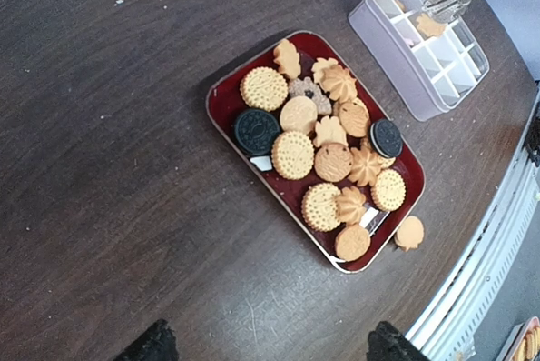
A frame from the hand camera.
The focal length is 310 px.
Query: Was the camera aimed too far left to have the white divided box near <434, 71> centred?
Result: yes
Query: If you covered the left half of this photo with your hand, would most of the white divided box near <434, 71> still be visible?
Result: yes
